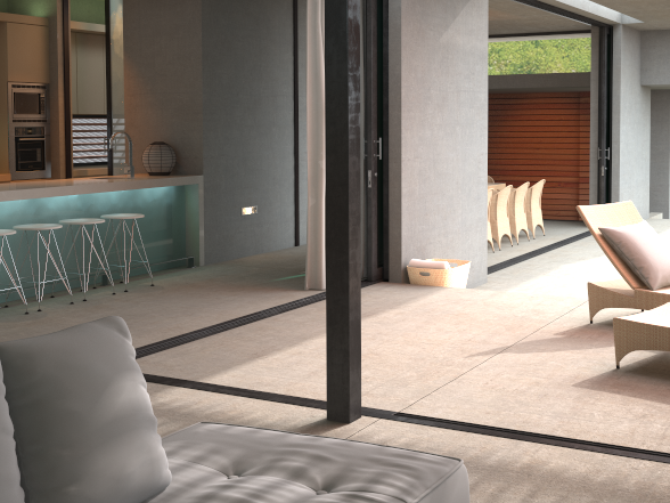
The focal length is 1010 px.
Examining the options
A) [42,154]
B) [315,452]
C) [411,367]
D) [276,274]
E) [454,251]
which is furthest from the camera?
[42,154]

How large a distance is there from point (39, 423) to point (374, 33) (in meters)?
6.77

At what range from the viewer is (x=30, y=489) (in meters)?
2.45

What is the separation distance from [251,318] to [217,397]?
2095mm

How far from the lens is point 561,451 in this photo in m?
4.39

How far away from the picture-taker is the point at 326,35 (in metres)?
4.60

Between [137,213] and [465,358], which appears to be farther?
[137,213]

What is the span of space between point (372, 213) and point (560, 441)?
4.59 m

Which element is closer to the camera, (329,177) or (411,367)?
(329,177)

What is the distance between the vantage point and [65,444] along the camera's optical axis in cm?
249

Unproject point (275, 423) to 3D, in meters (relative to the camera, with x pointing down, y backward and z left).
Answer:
(0.80, -4.77, 0.28)

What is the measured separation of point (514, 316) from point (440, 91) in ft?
9.55

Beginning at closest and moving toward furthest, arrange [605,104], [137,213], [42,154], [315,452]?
[315,452] < [137,213] < [42,154] < [605,104]

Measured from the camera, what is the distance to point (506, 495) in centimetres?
388

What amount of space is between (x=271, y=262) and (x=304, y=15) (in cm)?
311

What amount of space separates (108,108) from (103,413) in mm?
9022

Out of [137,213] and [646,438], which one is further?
[137,213]

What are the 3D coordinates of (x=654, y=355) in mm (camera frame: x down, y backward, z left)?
(625, -6253, -1943)

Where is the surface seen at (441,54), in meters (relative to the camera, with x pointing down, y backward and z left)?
(-1.89, -9.56, -1.02)

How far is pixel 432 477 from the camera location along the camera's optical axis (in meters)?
2.91

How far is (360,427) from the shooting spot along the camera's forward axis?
472 cm

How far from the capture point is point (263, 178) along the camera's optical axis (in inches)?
430

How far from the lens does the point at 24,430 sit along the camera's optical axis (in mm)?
2453
